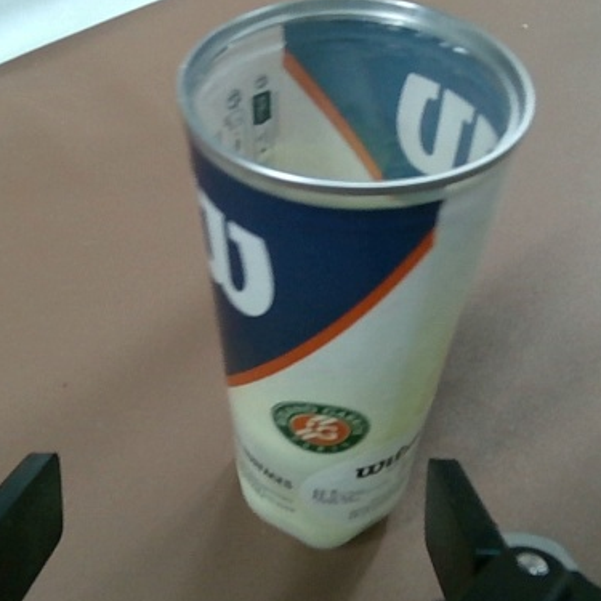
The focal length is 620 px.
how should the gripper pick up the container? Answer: Grip the sides gently, keep it upright
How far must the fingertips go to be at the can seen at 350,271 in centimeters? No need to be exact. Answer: About 7 centimeters.
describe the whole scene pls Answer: An open, clear plastic tube with a metal rim stands upright on a plain brown surface, with a navy, orange and white Wilson label and a round green and orange logo. Black gripper fingers show at the lower left and lower right. A bit of something white is visible in the top left corner.
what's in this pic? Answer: A clear Wilson tennis ball can with a metal rim stands open on a brown surface, between two black gripper fingers.
